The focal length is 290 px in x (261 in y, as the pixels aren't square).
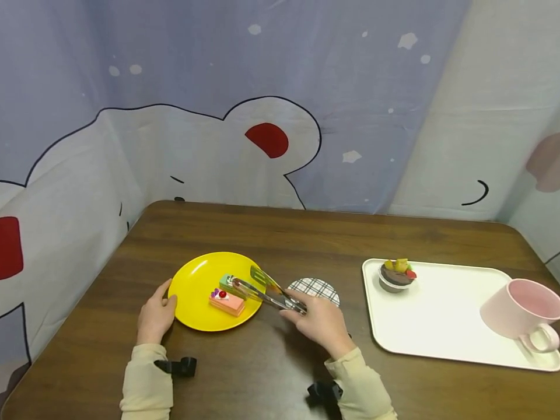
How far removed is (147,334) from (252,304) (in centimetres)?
19.6

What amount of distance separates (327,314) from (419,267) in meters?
0.319

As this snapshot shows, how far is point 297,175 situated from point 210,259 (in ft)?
1.076

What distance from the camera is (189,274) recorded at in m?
0.584

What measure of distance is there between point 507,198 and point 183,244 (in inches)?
33.56

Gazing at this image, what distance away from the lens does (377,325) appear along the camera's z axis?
549 millimetres

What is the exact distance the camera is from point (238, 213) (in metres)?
0.820

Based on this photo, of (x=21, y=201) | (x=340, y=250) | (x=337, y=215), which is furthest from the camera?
(x=337, y=215)

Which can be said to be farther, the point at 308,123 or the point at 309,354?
the point at 308,123

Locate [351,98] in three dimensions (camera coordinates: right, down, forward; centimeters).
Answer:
(14.7, -25.5, 60.2)

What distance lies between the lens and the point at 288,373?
19.13 inches

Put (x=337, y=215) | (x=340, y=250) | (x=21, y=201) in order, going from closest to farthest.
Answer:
(x=21, y=201)
(x=340, y=250)
(x=337, y=215)

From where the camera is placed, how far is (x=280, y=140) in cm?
67.4

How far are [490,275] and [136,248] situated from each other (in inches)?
32.64

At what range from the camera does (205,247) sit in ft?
2.394

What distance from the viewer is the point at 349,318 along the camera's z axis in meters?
0.562

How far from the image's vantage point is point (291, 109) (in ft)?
2.032

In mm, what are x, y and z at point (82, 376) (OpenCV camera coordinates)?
(-331, 309, 458)

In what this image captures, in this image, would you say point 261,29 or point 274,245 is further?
point 274,245

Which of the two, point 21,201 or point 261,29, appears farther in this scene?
point 261,29

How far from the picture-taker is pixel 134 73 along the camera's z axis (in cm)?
57.2

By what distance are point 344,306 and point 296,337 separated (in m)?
0.120

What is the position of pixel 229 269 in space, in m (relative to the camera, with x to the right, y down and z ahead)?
(-0.108, 0.138, 0.594)
